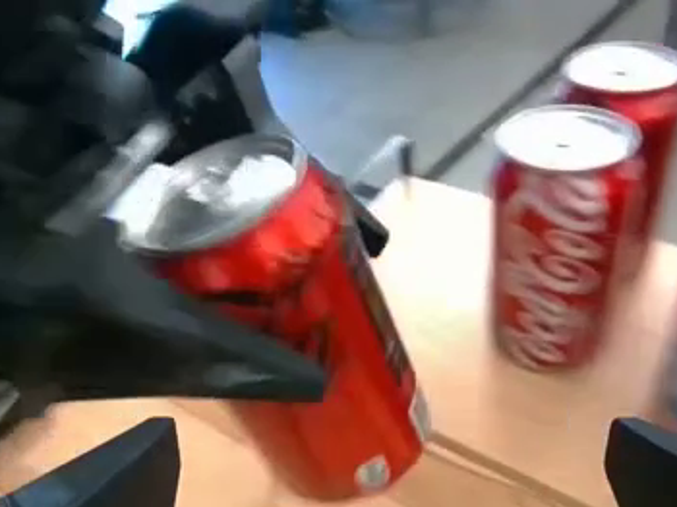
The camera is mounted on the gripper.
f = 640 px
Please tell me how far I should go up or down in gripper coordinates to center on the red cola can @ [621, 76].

up 7.1 cm

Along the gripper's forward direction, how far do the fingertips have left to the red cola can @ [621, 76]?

23.8 cm

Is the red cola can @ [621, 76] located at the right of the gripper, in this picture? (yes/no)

yes

